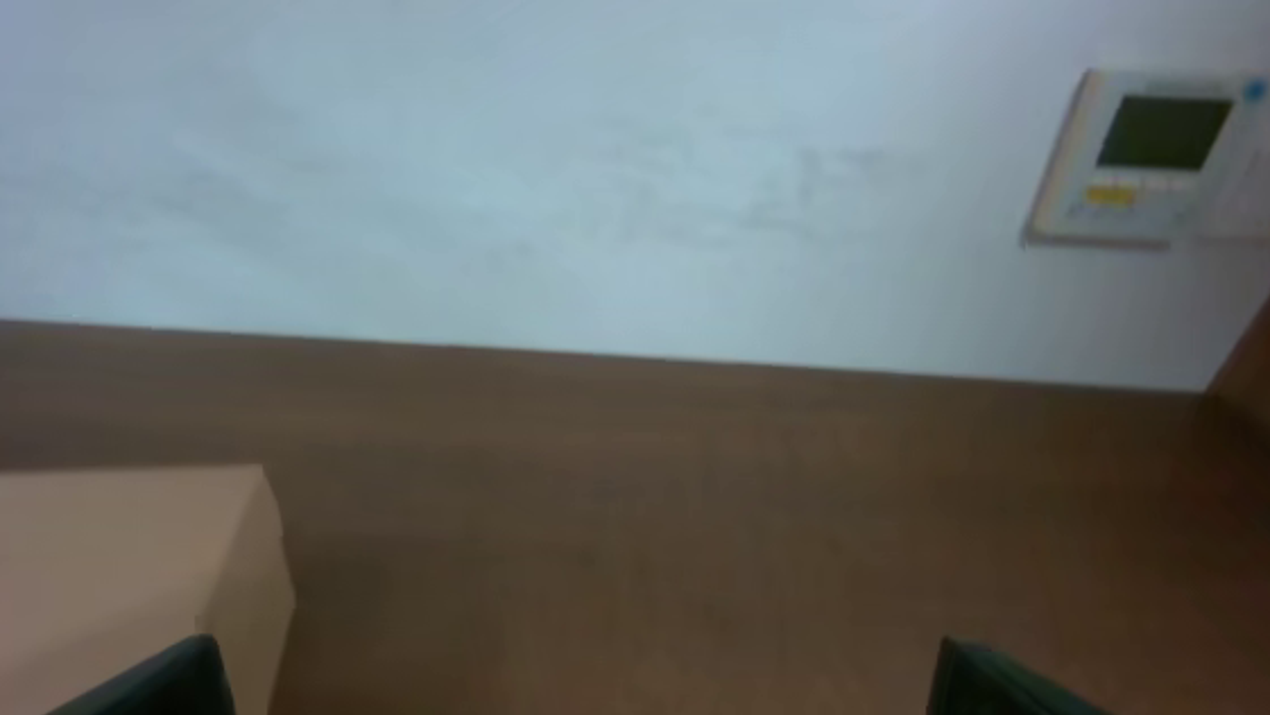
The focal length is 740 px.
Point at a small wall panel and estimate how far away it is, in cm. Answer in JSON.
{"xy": [1148, 148], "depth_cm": 55.5}
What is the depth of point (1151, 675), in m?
0.395
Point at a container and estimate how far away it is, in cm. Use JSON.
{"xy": [53, 593], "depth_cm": 28.0}
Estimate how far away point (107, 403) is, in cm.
57.3
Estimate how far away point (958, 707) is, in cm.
8.9
